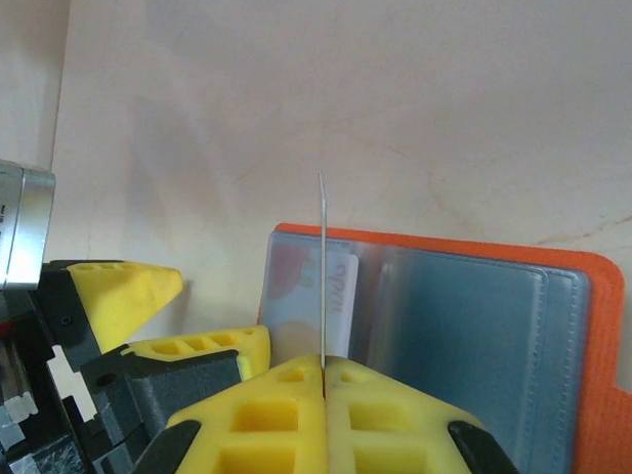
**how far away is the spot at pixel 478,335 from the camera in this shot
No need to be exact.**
12 cm

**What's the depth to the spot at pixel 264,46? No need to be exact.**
23 cm

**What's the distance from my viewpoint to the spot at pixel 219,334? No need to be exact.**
16 cm

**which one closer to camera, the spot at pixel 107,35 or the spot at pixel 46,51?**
the spot at pixel 107,35

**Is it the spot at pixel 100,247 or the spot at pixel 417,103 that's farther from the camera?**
the spot at pixel 100,247

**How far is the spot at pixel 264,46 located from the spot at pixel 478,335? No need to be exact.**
19 cm

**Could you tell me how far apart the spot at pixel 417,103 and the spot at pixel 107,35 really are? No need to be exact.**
43 cm

